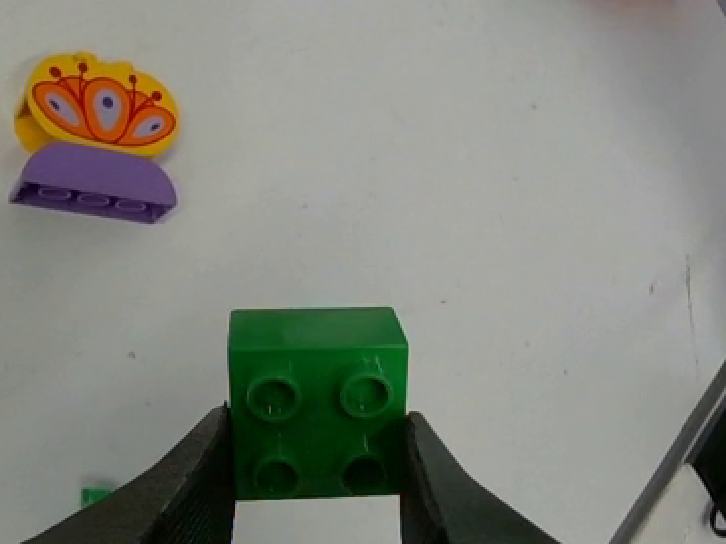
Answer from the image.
Which one's nearer, the spot at column 723, row 535 or the spot at column 0, row 123?
A) the spot at column 723, row 535
B) the spot at column 0, row 123
Answer: B
camera to the spot at column 252, row 127 distance pls
A) 245 mm
B) 402 mm
C) 149 mm
Answer: B
How far is the spot at column 52, row 505 from me, looking through this camera?
A) 180 mm
B) 309 mm
Answer: B
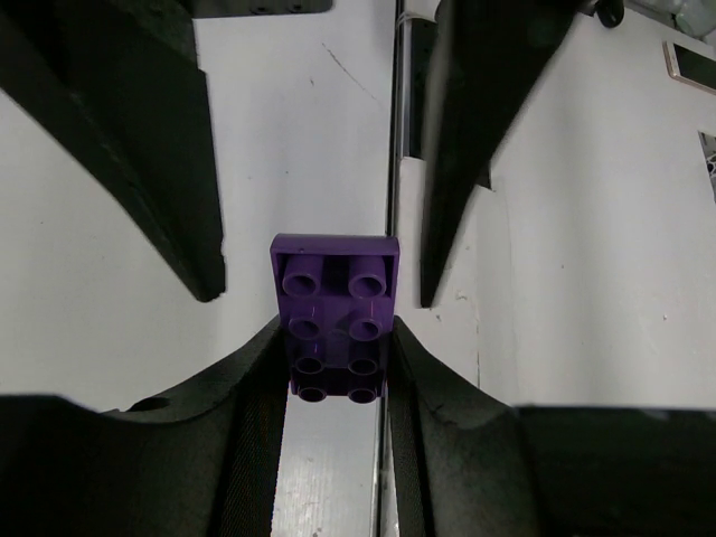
Which one's nearer, the spot at column 197, row 396 or the spot at column 606, row 274?
A) the spot at column 606, row 274
B) the spot at column 197, row 396
Answer: B
camera to the spot at column 220, row 411 distance pls
A) 44 mm
B) 204 mm
C) 122 mm
D) 73 mm
Answer: D
How far is the spot at column 196, row 206 from me, looking through this camera?
A) 109 mm
B) 221 mm
Answer: A
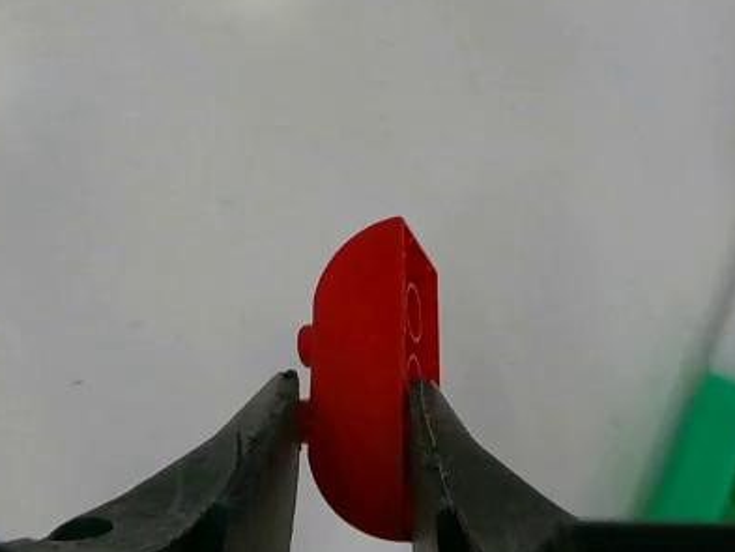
Which one's nearer, the spot at column 361, row 12 or the spot at column 230, row 547?
A) the spot at column 230, row 547
B) the spot at column 361, row 12
Answer: A
camera to the spot at column 202, row 509 distance pls
A) 57 mm
B) 81 mm
Answer: B
How far is the spot at column 255, row 173 from me, looking through this camera?
A) 330 mm
B) 200 mm
Answer: A
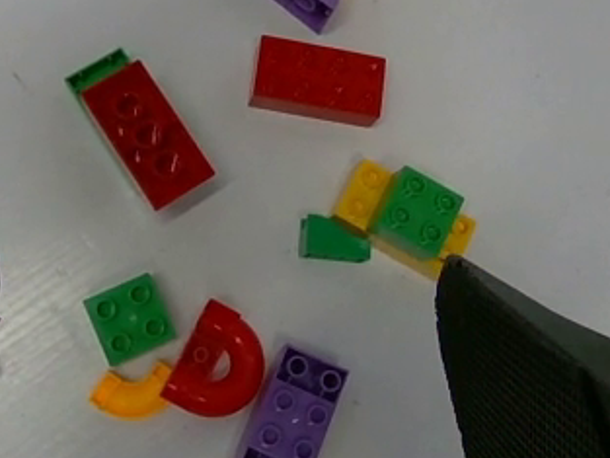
Which one's nearer, the spot at column 546, row 141 or the spot at column 457, row 199?
A) the spot at column 546, row 141
B) the spot at column 457, row 199
Answer: B
camera to the spot at column 529, row 412 distance pls
A) 104 mm
B) 37 mm
C) 173 mm
D) 62 mm
Answer: A
How far is the spot at column 310, row 236 from me, looking through this camera?
A) 561 mm
B) 362 mm
Answer: B
